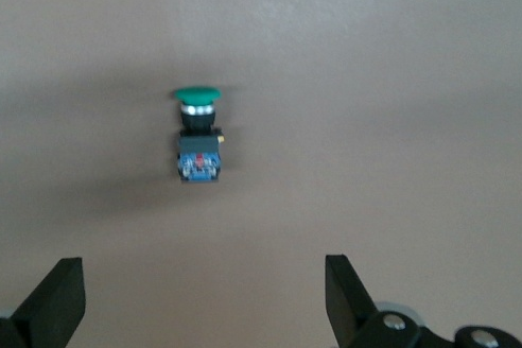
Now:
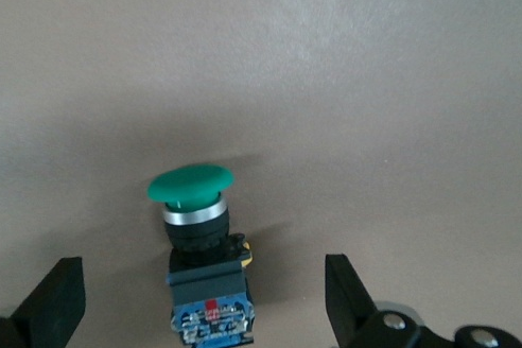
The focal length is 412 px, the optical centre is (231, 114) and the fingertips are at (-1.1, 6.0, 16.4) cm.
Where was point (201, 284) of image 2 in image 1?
[195, 144]
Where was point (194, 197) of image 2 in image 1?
[199, 100]
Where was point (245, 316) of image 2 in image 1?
[215, 165]
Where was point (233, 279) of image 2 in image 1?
[212, 145]
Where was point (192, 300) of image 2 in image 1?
[190, 152]
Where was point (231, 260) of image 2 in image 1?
[213, 136]
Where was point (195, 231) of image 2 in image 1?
[197, 118]
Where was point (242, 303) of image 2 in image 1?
[215, 159]
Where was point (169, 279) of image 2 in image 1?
[180, 139]
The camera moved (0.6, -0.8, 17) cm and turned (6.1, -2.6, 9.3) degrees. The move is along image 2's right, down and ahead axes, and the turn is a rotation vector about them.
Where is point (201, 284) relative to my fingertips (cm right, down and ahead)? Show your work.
In image 1: (195, 144)
Lens distortion: small
Corrected for the turn = (195, 144) rotated by (-6.1, 2.6, -9.3) degrees = (222, 192)
Disparity in y = 192 - 284 = -92 px
Pixels from centre = 192 - 114 = 78 px
Depth = (focal length * move down - pixels from centre * move ahead) / disparity = (412 * (-0.8) - 78 * 17) / (-92) = (-329.6 - 1326) / (-92) = -1655.6 / (-92) = 18.0 cm
Right of the camera = (x - centre x) * depth / focal length = (201 - 231) * 18.0 / 412 = -1.3 cm
Down from the camera = (y - centre y) * depth / focal length = (284 - 114) * 18.0 / 412 = 7.4 cm
From the fingertips = (right, down, depth) - fingertips = (-1.3, 7.4, 18.0) - (-1.1, 6.0, 16.4) = (-0.2, 1.4, 1.6) cm
Between the fingers? maybe
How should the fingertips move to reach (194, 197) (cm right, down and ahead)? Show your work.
In image 1: (199, 100)
Lens distortion: small
Corrected for the turn = (199, 100) rotated by (-6.1, 2.6, -9.3) degrees = (219, 148)
Disparity in y = 148 - 197 = -49 px
Pixels from centre = 148 - 114 = 34 px
Depth = (focal length * move down - pixels from centre * move ahead) / disparity = (412 * (-0.8) - 34 * 17) / (-49) = (-329.6 - 578) / (-49) = -907.6 / (-49) = 18.5 cm
Right of the camera = (x - centre x) * depth / focal length = (194 - 231) * 18.5 / 412 = -1.7 cm
Down from the camera = (y - centre y) * depth / focal length = (197 - 114) * 18.5 / 412 = 3.7 cm
From the fingertips = (right, down, depth) - fingertips = (-1.7, 3.7, 18.5) - (-1.1, 6.0, 16.4) = (-0.6, -2.3, 2.1) cm
Between the fingers? no
